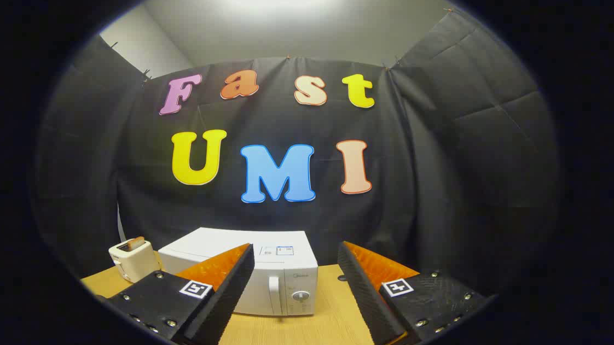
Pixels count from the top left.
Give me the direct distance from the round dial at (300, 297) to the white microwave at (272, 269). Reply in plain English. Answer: Close to 11.1 centimetres.
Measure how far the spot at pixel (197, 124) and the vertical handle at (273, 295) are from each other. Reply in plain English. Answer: roughly 93.6 centimetres
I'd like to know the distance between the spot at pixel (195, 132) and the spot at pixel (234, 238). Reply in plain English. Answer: Close to 67.8 centimetres.
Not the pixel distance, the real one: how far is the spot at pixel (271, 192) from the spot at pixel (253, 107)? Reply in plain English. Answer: approx 50.2 centimetres
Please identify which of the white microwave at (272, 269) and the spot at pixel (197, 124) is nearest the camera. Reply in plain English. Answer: The closer one is the white microwave at (272, 269).
